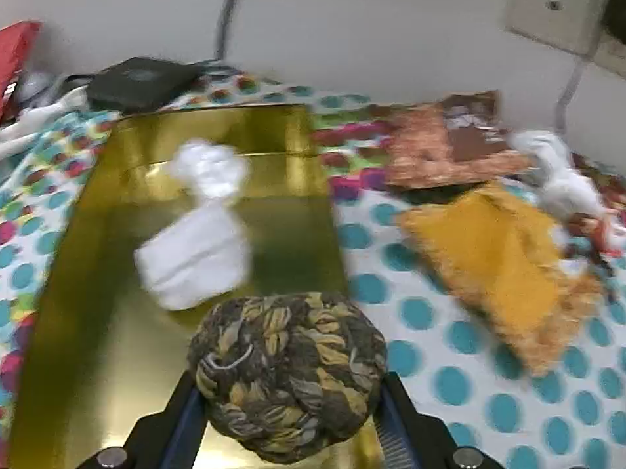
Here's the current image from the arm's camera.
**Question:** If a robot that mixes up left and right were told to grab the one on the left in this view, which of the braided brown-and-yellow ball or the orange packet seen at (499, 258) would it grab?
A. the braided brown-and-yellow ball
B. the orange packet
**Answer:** B

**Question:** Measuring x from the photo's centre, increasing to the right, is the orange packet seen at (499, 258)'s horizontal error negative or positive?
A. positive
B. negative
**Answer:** A

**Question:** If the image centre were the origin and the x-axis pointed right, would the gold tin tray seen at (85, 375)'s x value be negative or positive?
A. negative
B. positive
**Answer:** A

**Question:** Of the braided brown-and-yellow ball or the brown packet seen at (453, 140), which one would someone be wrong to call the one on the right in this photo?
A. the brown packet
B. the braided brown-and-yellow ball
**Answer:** B

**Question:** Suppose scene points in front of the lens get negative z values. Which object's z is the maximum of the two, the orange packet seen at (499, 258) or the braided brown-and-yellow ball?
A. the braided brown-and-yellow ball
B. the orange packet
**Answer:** A

